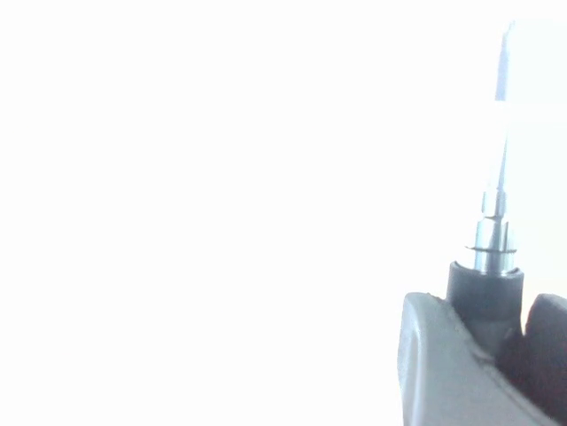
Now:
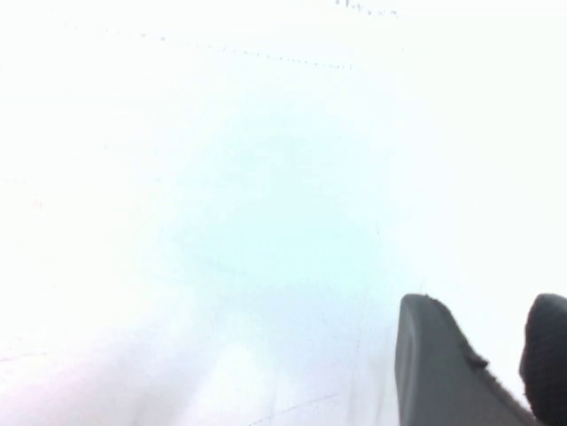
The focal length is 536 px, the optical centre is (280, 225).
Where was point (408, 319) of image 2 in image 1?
on the gripper
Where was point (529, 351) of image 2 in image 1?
on the gripper
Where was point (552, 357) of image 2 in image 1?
on the gripper
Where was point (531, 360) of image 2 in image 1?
on the gripper
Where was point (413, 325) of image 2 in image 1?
on the gripper
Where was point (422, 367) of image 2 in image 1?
on the gripper
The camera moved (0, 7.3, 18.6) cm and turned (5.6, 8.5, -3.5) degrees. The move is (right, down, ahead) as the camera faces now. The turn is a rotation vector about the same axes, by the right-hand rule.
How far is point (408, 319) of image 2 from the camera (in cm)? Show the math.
Same point in image 1: it moves with the camera, so can't triangulate
Depth by eye ≈ 10.9 cm
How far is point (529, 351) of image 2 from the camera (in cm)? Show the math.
Same point in image 1: it moves with the camera, so can't triangulate
Depth by eye ≈ 11.2 cm
